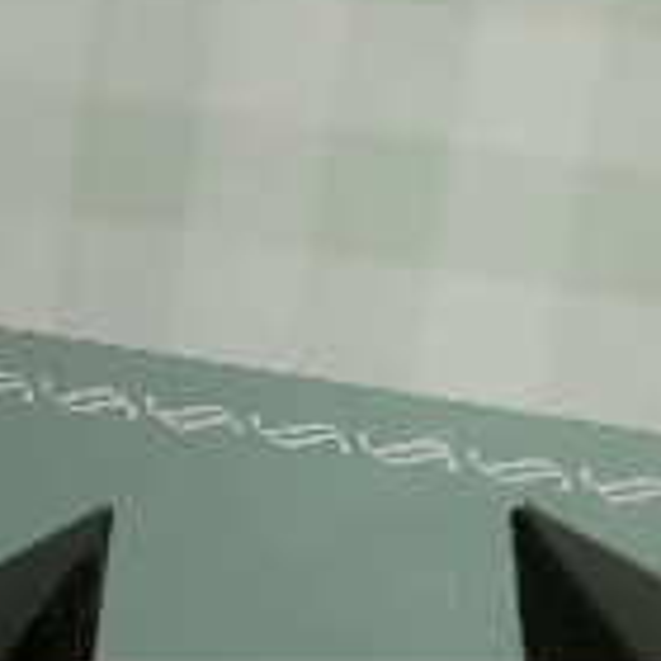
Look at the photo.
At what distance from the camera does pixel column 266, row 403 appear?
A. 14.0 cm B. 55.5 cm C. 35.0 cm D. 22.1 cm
C. 35.0 cm
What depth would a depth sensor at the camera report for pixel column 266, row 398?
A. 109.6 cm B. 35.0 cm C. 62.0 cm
B. 35.0 cm
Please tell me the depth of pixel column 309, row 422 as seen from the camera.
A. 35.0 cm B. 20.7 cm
A. 35.0 cm
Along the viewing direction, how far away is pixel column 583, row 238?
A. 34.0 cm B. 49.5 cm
A. 34.0 cm
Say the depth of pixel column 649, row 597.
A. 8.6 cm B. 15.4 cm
B. 15.4 cm
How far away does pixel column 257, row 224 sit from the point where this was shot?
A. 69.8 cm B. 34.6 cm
B. 34.6 cm
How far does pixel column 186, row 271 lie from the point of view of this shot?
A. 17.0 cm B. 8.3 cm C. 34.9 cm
C. 34.9 cm
